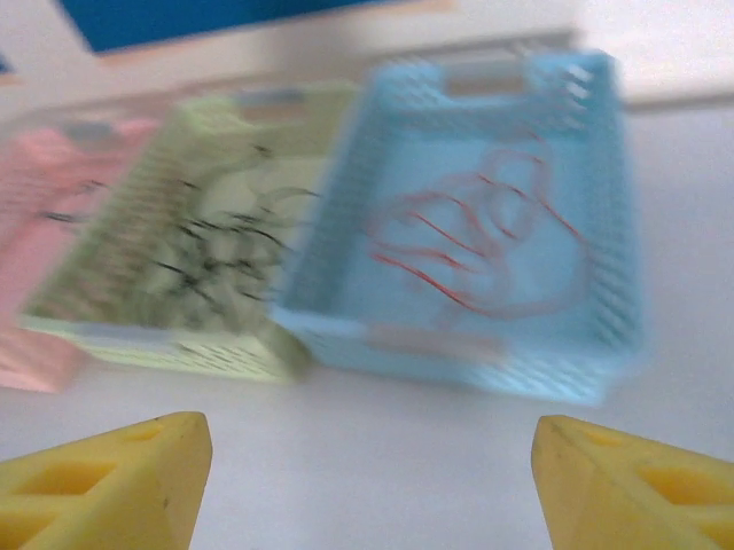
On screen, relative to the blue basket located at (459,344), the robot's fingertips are lower.
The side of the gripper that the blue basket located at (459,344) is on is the right.
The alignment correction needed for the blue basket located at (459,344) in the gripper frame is 1.9 inches to the right and 2.6 inches down.
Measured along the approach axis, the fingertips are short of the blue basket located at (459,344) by 5.0 inches.
